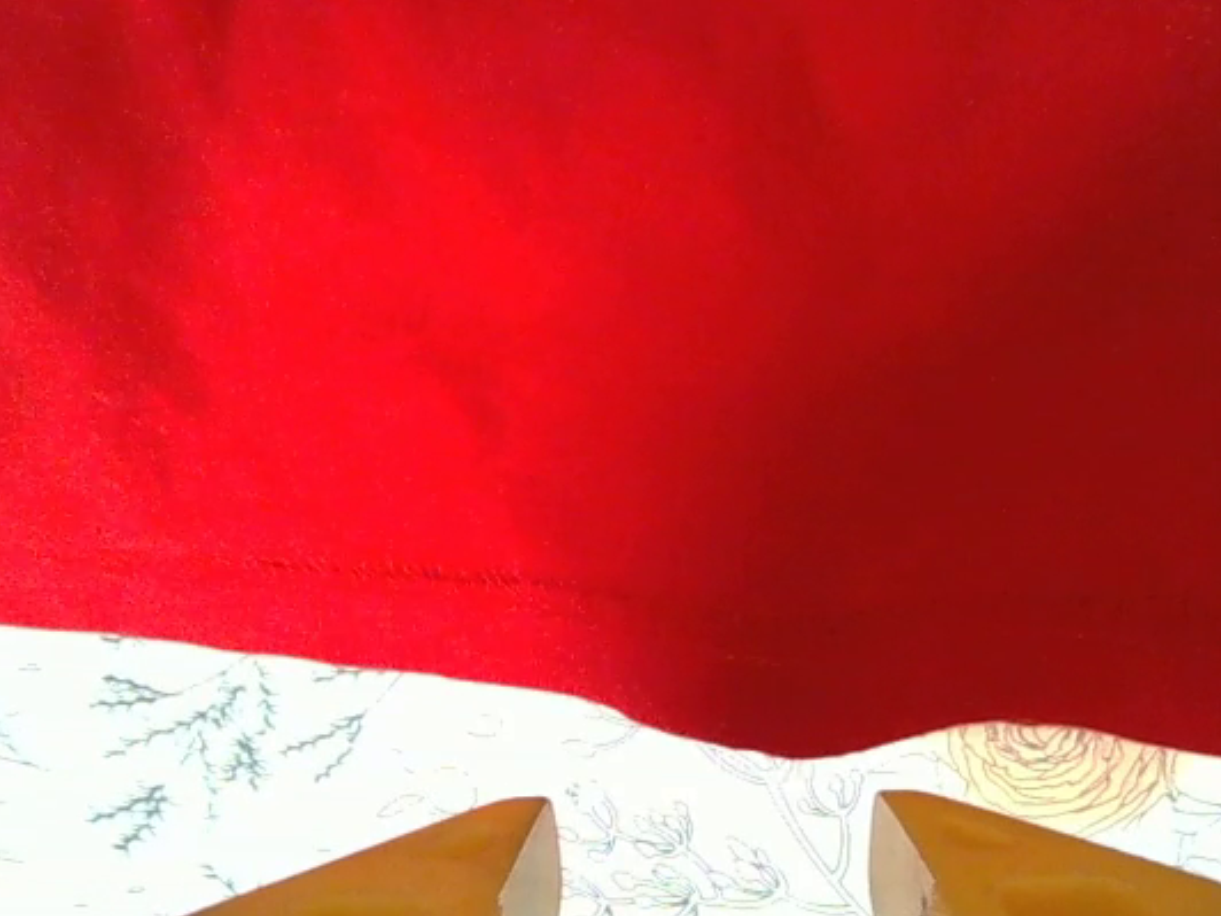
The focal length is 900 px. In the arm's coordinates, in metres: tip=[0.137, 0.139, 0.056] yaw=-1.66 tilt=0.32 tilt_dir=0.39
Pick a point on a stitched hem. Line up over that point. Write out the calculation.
Stitched hem: pixel (721, 655)
Where the gripper would land: (754, 680)
Error right in the image: about -0.004 m
Error up in the image: about 0.004 m
Image right, in the arm's axes = (cos(yaw), sin(yaw)) = (cos(-1.66), sin(-1.66)) = (-0.089, -0.996)
Image up, in the arm's axes = (-sin(yaw), cos(yaw)) = (0.996, -0.089)
Move = error right * image right + error up * image up = -0.004 * (-0.089, -0.996) + 0.004 * (0.996, -0.089) = (0.004, 0.004) m
Goal = tip + move = (0.137, 0.139) + (0.004, 0.004) = (0.141, 0.143) m
Distance to move = sqrt(0.004^2 + 0.004^2) = 0.006 m
Already lined up (within 0.02 m)? 0.006 < 0.02, so yes
